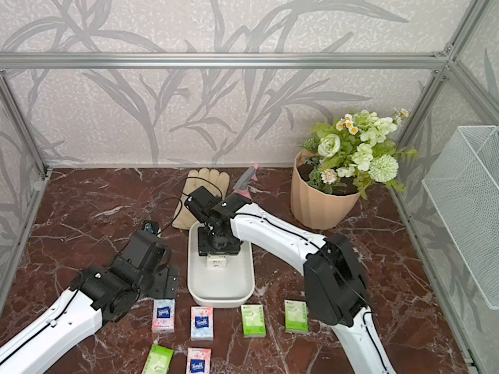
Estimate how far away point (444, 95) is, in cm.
101.2
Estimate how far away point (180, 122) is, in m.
1.139
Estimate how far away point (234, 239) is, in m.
0.719
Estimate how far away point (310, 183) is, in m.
0.954
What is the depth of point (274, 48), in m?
0.965
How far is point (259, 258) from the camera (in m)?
1.011
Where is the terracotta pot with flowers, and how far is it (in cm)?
(342, 159), 87.5 cm
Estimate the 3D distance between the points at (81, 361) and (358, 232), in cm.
81.4
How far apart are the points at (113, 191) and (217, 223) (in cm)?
55.7
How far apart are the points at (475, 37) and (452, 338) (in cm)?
73.2
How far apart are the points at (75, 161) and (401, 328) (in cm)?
108.2
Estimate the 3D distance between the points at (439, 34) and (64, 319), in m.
1.070
